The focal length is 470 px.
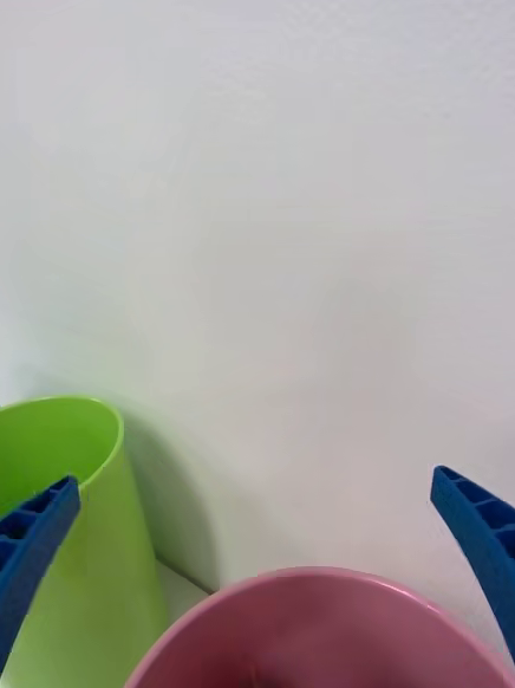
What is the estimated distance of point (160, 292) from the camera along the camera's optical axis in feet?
1.08

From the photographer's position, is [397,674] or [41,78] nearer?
[397,674]

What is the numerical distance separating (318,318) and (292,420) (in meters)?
0.08

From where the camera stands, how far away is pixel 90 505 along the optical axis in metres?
0.31

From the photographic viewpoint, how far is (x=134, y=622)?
37.6 centimetres

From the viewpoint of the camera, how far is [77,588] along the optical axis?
1.060ft

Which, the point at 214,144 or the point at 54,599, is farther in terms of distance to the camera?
the point at 54,599

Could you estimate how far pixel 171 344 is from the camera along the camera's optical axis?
34.6cm

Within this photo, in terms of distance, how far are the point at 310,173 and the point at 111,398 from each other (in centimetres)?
29.4

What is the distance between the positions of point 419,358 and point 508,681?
13.8cm

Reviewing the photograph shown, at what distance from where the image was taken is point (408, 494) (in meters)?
0.27

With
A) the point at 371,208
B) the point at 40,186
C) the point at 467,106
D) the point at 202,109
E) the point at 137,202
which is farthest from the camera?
the point at 40,186

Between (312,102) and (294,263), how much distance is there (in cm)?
7.7

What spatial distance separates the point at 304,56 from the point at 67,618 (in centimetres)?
38.4

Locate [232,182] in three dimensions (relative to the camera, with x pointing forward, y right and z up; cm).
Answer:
(25.6, -1.4, 8.8)

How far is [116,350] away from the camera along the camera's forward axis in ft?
1.29

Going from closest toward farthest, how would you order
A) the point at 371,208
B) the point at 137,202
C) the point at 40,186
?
the point at 371,208
the point at 137,202
the point at 40,186

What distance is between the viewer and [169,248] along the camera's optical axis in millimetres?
307

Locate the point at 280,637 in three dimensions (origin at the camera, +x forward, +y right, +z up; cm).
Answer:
(24.3, 1.2, -15.7)

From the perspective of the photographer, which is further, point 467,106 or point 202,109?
point 202,109

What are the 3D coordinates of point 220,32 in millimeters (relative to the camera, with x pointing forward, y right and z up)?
(229, -18, 153)

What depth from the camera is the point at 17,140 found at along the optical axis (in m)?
0.36

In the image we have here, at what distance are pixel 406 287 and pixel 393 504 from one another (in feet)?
0.45
